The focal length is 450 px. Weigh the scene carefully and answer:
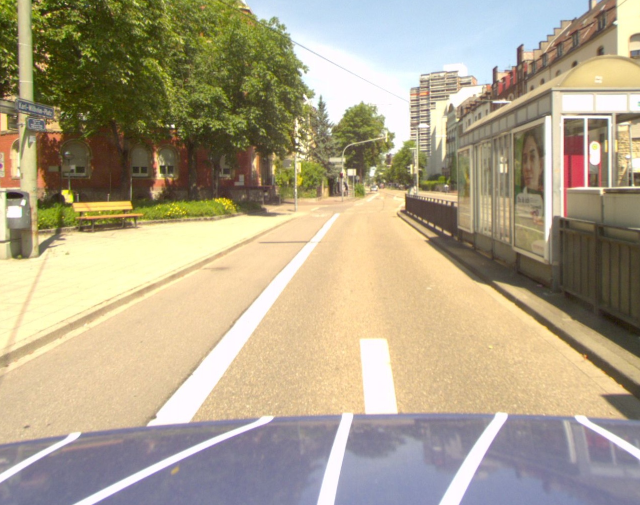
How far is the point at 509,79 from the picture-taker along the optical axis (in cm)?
6417

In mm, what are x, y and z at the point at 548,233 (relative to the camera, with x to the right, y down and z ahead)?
(2833, -234, 5461)

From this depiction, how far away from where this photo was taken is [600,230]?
4.52 meters

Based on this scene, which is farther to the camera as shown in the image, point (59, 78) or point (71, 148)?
point (71, 148)

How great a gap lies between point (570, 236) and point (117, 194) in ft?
114

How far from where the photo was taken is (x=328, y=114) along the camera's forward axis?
183 ft

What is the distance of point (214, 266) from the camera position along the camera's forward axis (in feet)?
32.6

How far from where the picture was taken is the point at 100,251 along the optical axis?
36.2 ft

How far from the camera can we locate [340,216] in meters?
24.4

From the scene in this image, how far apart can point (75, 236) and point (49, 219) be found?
84 cm

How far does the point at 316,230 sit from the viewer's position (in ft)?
55.7

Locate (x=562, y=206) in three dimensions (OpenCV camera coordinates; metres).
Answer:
(2.99, -0.56, 5.38)

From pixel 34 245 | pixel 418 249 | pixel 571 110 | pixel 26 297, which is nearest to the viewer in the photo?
pixel 571 110

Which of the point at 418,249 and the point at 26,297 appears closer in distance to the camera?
the point at 26,297

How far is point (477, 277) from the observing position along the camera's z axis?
298 inches

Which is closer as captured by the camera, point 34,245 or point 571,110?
point 571,110

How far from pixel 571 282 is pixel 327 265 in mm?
5136

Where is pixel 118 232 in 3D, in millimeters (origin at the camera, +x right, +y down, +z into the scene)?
(-6168, -684, 14548)

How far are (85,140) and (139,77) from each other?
20.6m

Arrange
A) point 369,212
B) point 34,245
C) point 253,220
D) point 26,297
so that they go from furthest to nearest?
point 369,212 → point 253,220 → point 34,245 → point 26,297

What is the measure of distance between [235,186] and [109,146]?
398 inches

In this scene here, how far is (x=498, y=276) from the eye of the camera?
7.55 metres

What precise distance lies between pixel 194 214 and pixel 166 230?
2.57 metres
